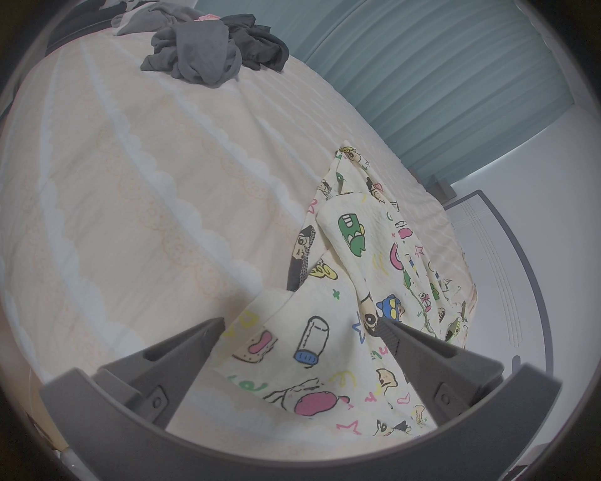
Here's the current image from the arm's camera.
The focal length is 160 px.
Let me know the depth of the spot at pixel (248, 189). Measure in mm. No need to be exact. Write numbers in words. One hundred thirty-two millimetres.
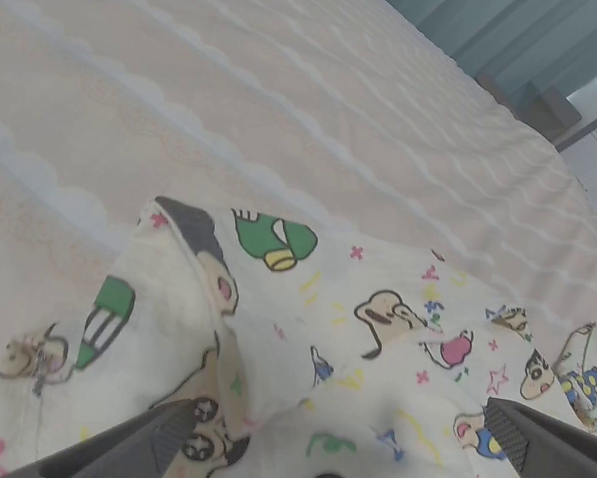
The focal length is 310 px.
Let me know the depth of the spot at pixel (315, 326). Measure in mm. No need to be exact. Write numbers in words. One hundred thirty-nine millimetres.
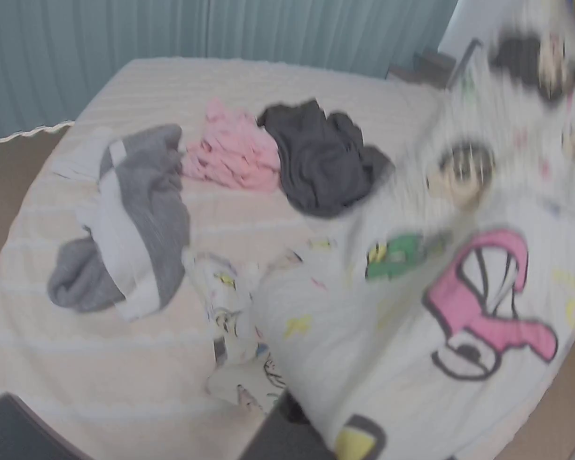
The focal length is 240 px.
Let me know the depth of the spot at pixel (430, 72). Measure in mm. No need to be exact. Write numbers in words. One thousand three hundred sixty-seven millimetres.
